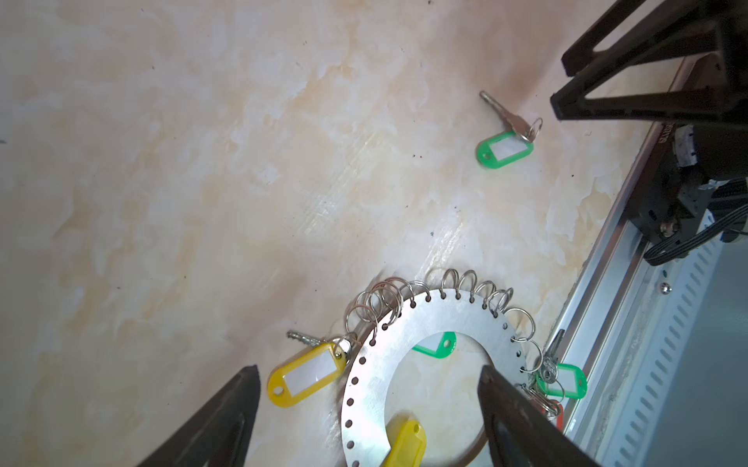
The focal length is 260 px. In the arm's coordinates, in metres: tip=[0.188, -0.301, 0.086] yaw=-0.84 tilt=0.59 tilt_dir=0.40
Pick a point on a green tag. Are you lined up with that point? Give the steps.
Green tag: at (500, 150)
Spot straight below the gripper: (340, 324)
Offset right in the picture ≈ 0.123 m
Offset up in the picture ≈ 0.117 m
Picture right, in the arm's axes = (cos(yaw), sin(yaw)) = (cos(-0.84), sin(-0.84)) = (0.667, -0.745)
Picture up, in the arm's axes = (-sin(yaw), cos(yaw)) = (0.745, 0.667)
Move = offset right · picture right + offset up · picture up = 0.123 · (0.667, -0.745) + 0.117 · (0.745, 0.667) = (0.169, -0.014) m
Target = tip + move = (0.188, -0.301) + (0.169, -0.014) = (0.357, -0.315) m
Length of the move = √(0.169² + (-0.014)²) = 0.170 m
Lined up (within 0.02 m)? 0.170 ≥ 0.02, so no
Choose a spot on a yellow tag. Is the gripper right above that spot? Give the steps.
Yellow tag: at (300, 378)
Spot straight below the gripper: (340, 324)
Offset right in the picture ≈ -0.025 m
Offset up in the picture ≈ -0.029 m
Picture right, in the arm's axes = (cos(yaw), sin(yaw)) = (cos(-0.84), sin(-0.84)) = (0.667, -0.745)
Picture up, in the arm's axes = (-sin(yaw), cos(yaw)) = (0.745, 0.667)
Move = offset right · picture right + offset up · picture up = -0.025 · (0.667, -0.745) + (-0.029) · (0.745, 0.667) = (-0.038, -0.001) m
Target = tip + move = (0.188, -0.301) + (-0.038, -0.001) = (0.150, -0.302) m
Length of the move = √((-0.038)² + (-0.001)²) = 0.038 m
Lined up (within 0.02 m)? 0.038 ≥ 0.02, so no
